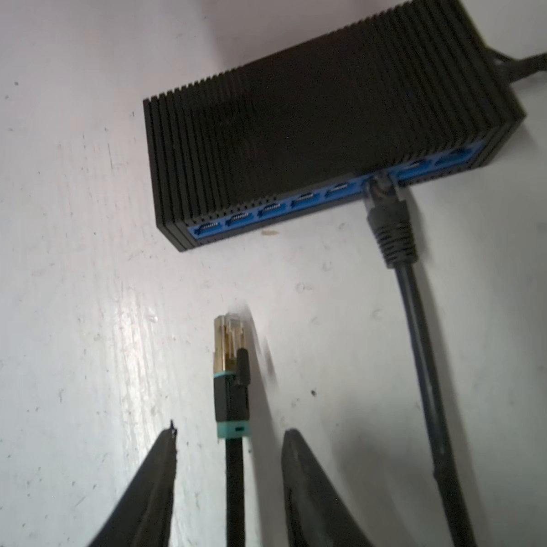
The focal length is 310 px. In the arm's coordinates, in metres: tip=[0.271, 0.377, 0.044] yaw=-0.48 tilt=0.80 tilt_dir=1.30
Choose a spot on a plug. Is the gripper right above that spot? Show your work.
Plug: pixel (229, 352)
Going straight down, the gripper lands at: (231, 438)
Error right in the image ≈ -0.003 m
Error up in the image ≈ 0.028 m
Image right, in the arm's axes = (cos(yaw), sin(yaw)) = (cos(-0.48), sin(-0.48)) = (0.887, -0.462)
Image up, in the arm's axes = (-sin(yaw), cos(yaw)) = (0.462, 0.887)
Move = error right · image right + error up · image up = -0.003 · (0.887, -0.462) + 0.028 · (0.462, 0.887) = (0.010, 0.026) m
Goal = tip + move = (0.271, 0.377) + (0.010, 0.026) = (0.281, 0.403) m
Length of the move = √(0.010² + 0.026²) = 0.028 m
Lined up (within 0.02 m)? 0.028 ≥ 0.02, so no
